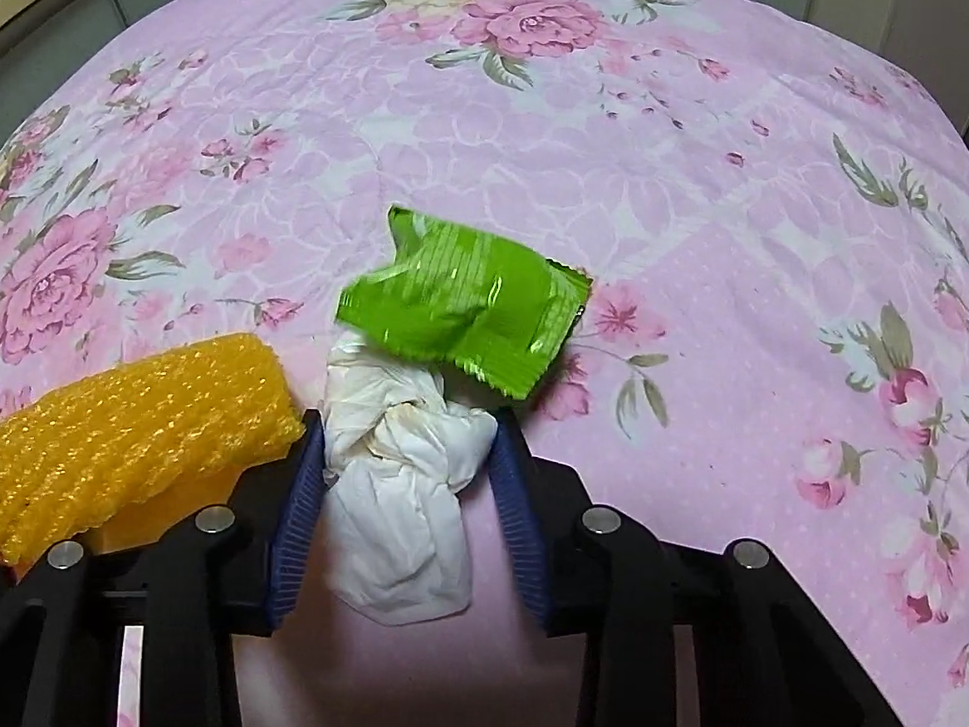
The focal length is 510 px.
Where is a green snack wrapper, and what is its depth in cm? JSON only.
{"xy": [476, 300], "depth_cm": 10.6}
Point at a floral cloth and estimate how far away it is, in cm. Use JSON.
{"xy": [812, 356], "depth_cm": 11.6}
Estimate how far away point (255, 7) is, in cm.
29.5
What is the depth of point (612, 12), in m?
0.239
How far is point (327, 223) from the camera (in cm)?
17.4
